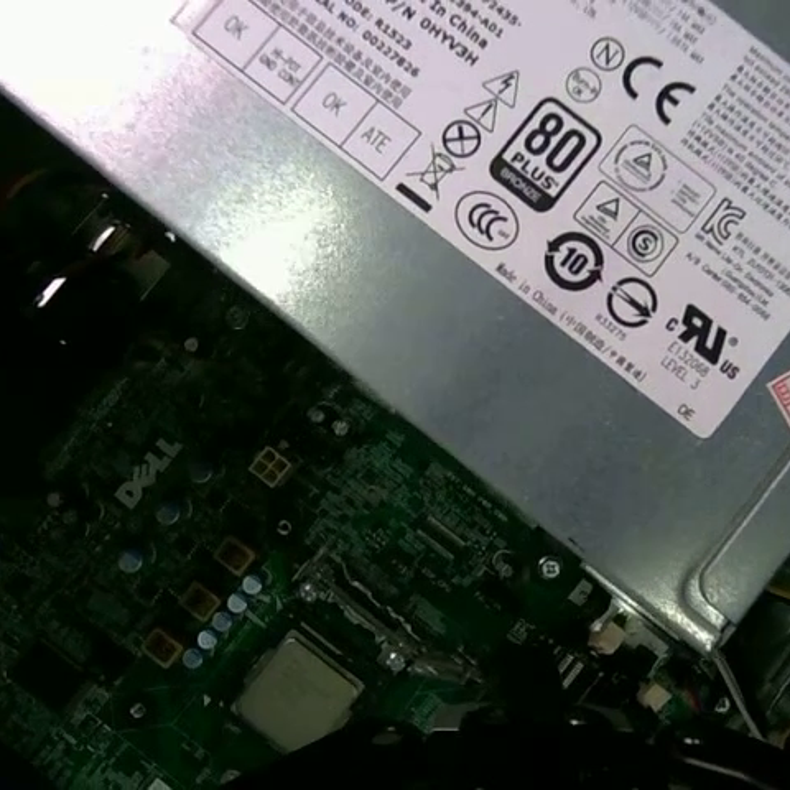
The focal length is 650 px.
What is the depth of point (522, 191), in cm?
7.7
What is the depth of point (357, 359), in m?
0.076
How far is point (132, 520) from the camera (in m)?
0.213
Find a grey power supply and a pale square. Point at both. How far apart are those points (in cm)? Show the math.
Grey power supply: at (529, 246), depth ~ 7.7 cm
Pale square: at (298, 690), depth ~ 20.8 cm
Difference in the image plane ~ 12.8 cm
Depth difference = 20.8 - 7.7 = 13.1 cm
Distance = sqrt(difference in the image plane**2 + depth difference**2) = sqrt(12.8**2 + 13.1**2) = 18.3 cm
